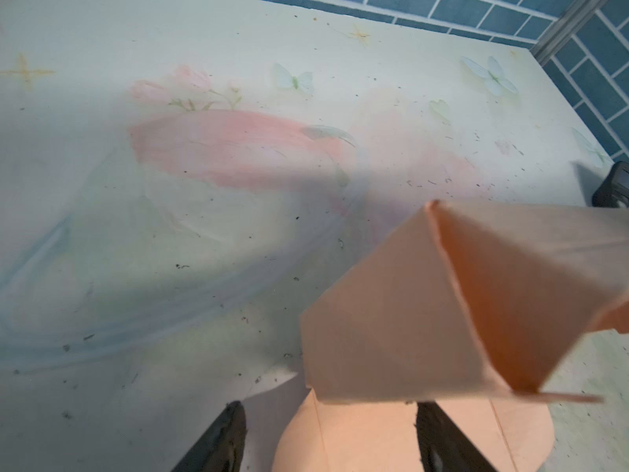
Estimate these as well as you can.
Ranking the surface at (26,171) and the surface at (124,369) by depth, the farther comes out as the surface at (26,171).
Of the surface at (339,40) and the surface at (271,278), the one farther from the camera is the surface at (339,40).
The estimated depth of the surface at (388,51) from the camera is 0.369 metres.
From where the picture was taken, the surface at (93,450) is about 0.122 metres away.
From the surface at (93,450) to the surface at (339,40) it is 0.406 metres.
